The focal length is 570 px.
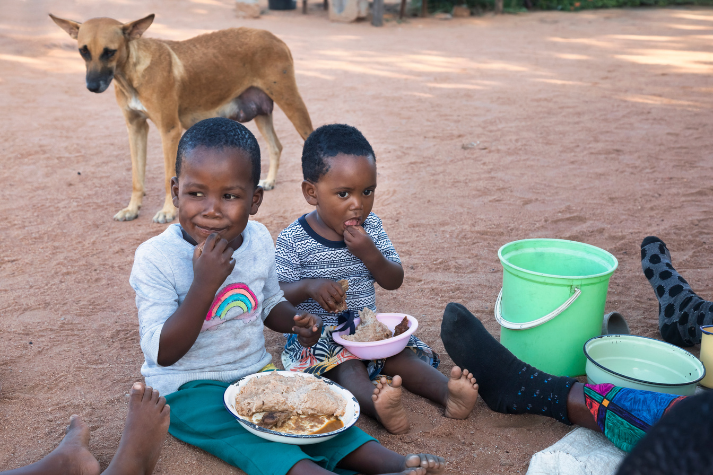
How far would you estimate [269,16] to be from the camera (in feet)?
50.2

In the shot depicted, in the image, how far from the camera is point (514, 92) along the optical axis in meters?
8.39

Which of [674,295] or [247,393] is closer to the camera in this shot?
[247,393]

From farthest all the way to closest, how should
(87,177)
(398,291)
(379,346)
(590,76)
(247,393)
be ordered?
(590,76) → (87,177) → (398,291) → (379,346) → (247,393)

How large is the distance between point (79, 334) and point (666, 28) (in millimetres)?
14888

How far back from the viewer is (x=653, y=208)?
4.47m

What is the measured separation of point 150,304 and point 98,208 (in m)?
3.21

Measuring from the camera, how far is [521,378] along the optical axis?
7.57 feet

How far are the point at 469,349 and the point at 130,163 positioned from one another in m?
4.56

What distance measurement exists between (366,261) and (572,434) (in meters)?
1.05

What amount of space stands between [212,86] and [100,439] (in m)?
3.29

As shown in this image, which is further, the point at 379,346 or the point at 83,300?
the point at 83,300

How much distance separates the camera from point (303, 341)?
223cm

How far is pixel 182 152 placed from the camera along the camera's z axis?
2.03 meters

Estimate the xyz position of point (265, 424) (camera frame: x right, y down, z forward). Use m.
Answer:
(-0.30, 0.63, 1.92)

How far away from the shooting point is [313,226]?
2592mm

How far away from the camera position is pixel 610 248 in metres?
3.87

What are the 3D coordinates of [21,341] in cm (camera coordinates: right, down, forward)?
(-165, 51, 283)

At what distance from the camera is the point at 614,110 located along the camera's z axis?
729cm

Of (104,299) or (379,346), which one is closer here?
(379,346)

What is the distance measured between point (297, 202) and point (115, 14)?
11566mm

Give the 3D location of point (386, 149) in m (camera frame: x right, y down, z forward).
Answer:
(0.32, -0.93, 6.05)

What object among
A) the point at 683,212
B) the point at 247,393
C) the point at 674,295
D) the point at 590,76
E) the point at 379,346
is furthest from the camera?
the point at 590,76
